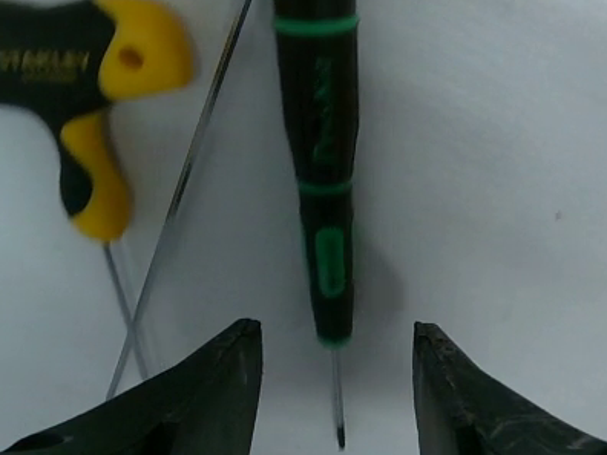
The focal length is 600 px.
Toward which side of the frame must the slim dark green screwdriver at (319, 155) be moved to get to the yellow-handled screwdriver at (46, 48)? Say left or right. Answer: left
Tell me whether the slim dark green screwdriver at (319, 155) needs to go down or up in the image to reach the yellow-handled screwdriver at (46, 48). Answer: up
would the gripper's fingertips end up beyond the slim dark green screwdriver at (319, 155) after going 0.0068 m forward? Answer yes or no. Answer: no
